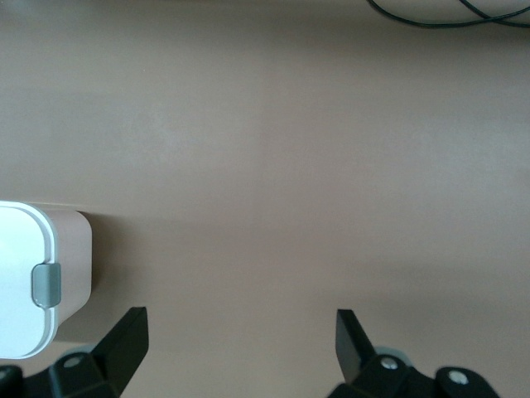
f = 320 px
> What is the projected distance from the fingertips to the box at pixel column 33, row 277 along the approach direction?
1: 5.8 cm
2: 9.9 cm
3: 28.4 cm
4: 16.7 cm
3
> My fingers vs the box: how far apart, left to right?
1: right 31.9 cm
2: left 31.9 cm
2
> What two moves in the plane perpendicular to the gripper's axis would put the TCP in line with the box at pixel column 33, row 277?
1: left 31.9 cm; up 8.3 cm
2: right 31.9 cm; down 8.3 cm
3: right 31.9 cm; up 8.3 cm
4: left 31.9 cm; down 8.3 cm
4
